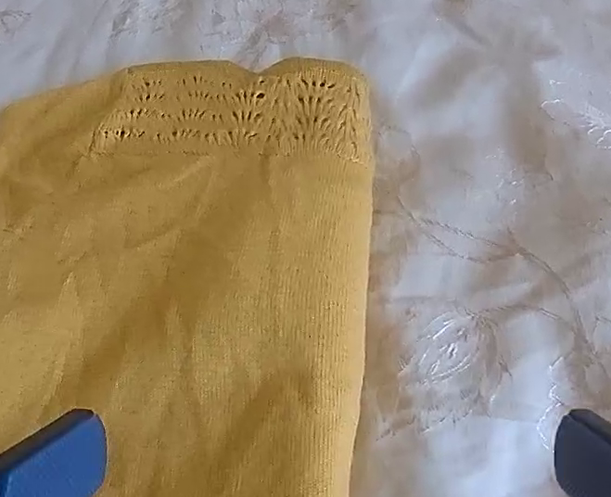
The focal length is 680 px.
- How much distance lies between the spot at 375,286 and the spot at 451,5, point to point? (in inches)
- 7.4 in
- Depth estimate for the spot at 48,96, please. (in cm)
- 34.8 cm
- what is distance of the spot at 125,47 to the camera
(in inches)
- 15.2 in
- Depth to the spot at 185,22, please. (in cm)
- 39.0 cm
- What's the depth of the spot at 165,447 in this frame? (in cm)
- 23.9 cm
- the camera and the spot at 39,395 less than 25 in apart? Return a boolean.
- true
